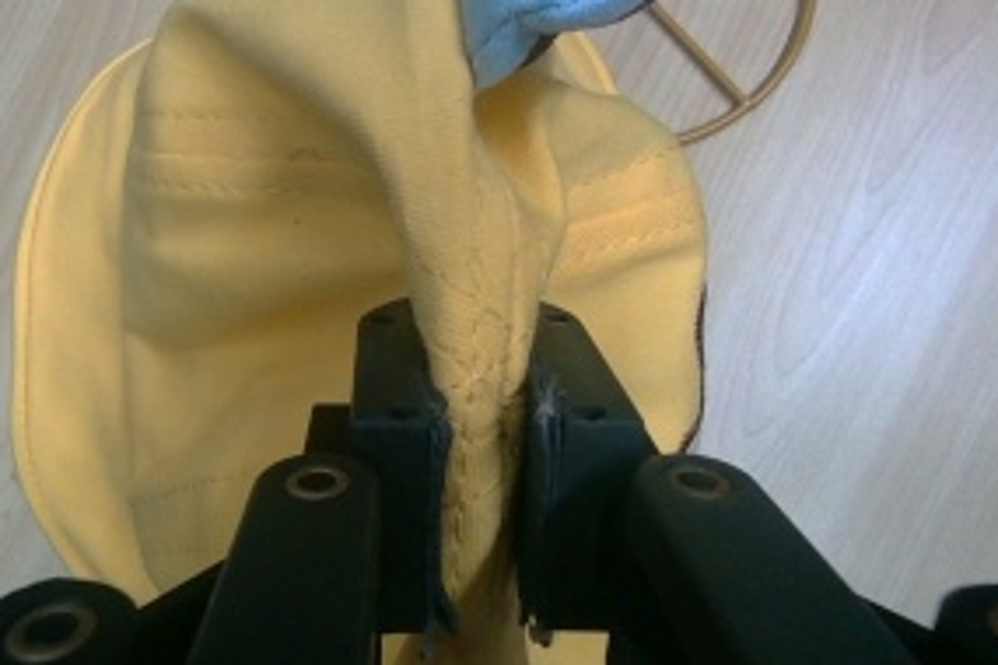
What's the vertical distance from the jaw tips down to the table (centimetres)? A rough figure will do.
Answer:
roughly 23 centimeters
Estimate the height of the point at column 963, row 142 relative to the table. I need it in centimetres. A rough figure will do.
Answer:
roughly 0 centimeters
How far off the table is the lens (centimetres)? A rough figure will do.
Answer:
roughly 34 centimeters
